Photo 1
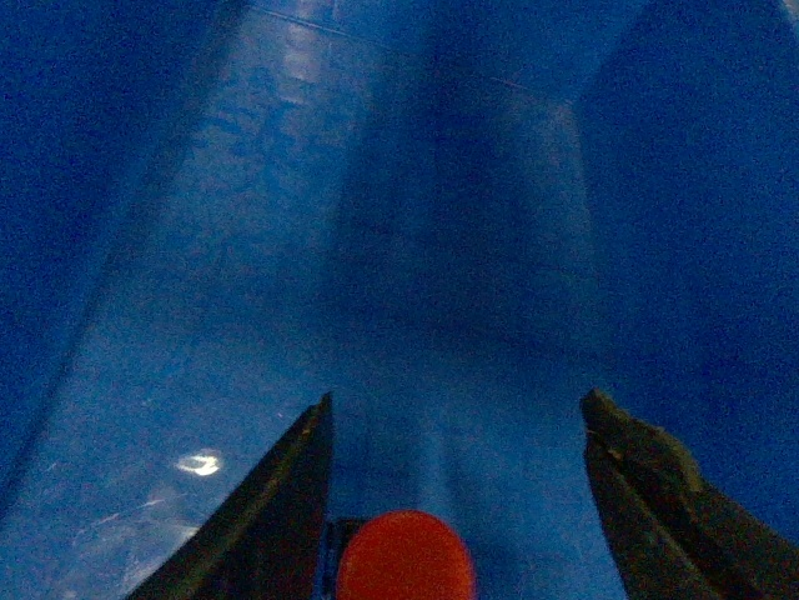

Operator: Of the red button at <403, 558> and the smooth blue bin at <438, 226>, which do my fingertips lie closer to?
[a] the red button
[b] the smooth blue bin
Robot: a
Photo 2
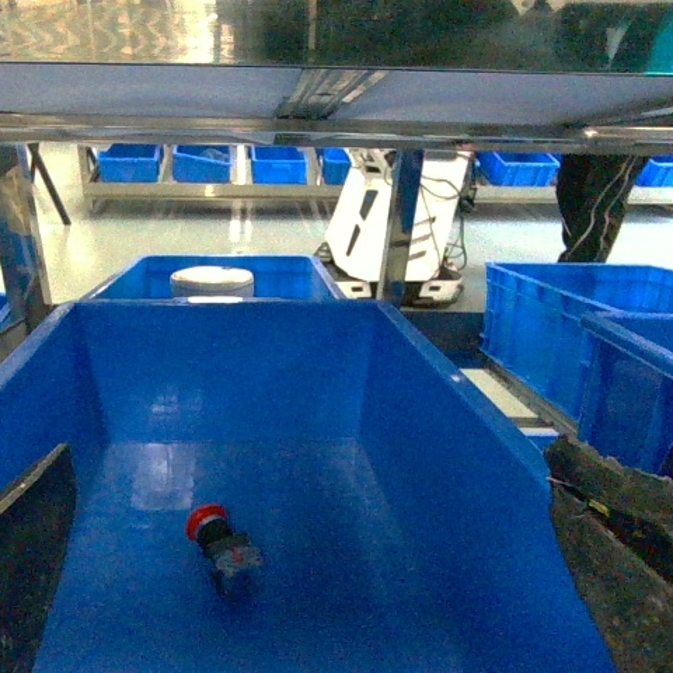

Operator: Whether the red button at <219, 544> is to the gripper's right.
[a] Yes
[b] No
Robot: b
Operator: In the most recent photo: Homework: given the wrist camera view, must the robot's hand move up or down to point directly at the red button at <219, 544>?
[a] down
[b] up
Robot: a
